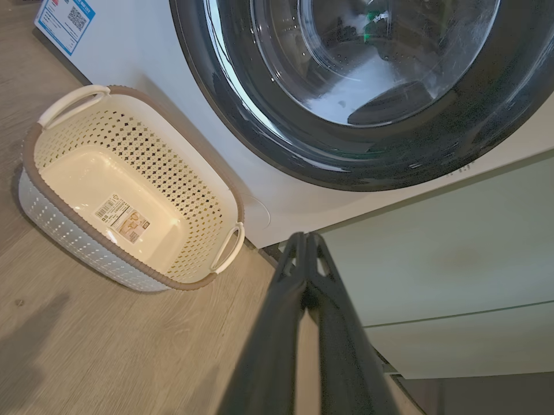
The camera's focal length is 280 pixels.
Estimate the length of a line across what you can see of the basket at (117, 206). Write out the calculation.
Real size ≈ 23.4 cm
Endpoints: (72, 252), (185, 139)
Size in the image = sqrt((185 - 72)^2 + (252 - 139)^2) = 160 px
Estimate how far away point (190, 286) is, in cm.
38.3
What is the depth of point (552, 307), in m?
0.614
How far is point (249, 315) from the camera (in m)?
0.628
